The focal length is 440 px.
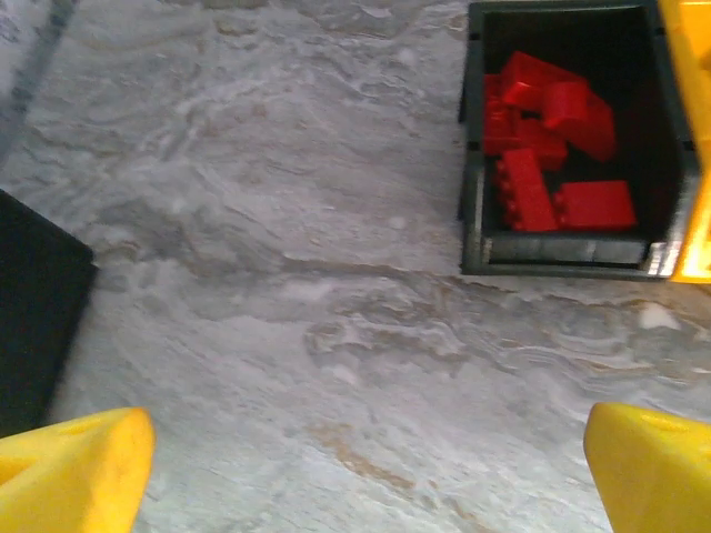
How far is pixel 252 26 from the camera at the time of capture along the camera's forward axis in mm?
431

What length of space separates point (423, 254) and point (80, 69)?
39.7 centimetres

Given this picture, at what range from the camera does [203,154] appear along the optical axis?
1.212ft

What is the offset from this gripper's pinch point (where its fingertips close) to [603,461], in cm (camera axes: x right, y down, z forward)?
(4.8, 0.4, -0.6)

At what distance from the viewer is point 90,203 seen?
36.2 centimetres

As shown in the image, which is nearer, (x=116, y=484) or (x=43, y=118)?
(x=116, y=484)

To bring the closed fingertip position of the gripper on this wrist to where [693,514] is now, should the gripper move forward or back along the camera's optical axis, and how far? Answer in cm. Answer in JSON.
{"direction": "back", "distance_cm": 2.9}

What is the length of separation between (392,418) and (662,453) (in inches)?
8.19

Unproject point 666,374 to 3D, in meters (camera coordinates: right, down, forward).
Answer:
(0.183, 0.065, 0.259)

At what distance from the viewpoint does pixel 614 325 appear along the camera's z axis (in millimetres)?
274

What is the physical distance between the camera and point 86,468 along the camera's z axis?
0.240 feet

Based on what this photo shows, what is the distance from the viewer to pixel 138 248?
1.109 ft

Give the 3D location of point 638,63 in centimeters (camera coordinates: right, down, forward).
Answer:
(18.0, -13.2, 28.0)

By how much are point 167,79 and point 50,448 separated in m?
0.422

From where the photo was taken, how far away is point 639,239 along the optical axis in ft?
0.813

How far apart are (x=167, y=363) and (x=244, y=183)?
0.491ft

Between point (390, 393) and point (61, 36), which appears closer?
point (390, 393)

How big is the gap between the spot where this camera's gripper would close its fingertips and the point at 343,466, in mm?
186

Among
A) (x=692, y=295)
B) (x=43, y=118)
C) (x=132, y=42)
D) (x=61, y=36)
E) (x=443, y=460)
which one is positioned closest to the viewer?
(x=443, y=460)

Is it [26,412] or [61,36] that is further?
[61,36]

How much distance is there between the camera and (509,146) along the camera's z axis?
309mm

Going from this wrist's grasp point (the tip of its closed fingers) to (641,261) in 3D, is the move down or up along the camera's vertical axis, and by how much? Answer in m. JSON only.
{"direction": "up", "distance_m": 0.038}

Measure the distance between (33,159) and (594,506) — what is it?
19.90 inches

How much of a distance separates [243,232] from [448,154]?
0.557 ft

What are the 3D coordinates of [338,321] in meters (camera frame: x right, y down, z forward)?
(-0.015, 0.037, 0.296)

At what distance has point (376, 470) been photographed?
10.06 inches

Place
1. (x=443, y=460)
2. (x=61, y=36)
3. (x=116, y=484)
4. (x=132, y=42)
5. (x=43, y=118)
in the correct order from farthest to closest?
(x=61, y=36) > (x=132, y=42) > (x=43, y=118) > (x=443, y=460) > (x=116, y=484)
